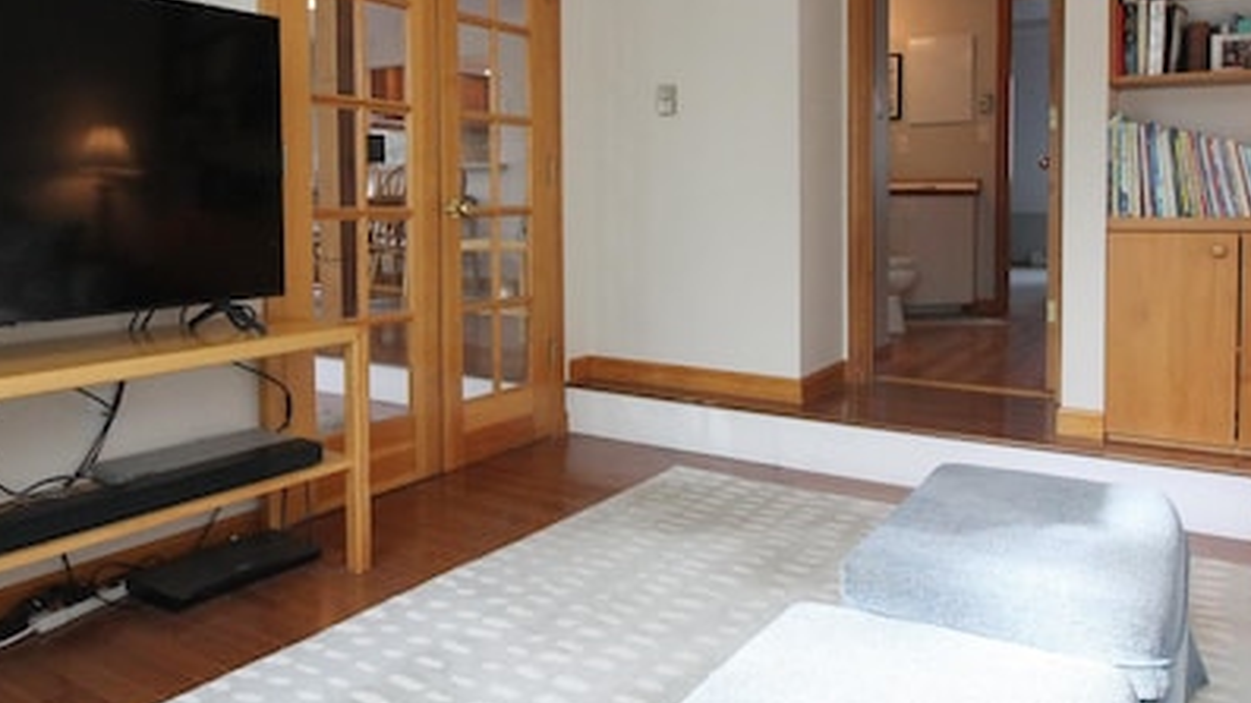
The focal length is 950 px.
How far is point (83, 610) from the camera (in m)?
2.22
